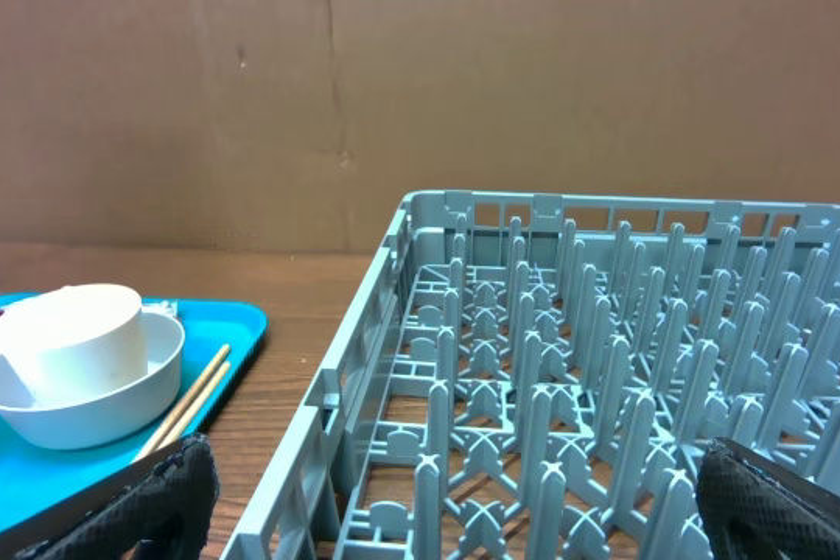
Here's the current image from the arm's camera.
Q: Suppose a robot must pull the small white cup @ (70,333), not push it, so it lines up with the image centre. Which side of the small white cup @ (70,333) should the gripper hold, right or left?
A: right
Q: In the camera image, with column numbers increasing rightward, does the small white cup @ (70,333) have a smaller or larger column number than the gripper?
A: smaller
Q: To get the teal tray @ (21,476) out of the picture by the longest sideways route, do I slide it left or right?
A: right
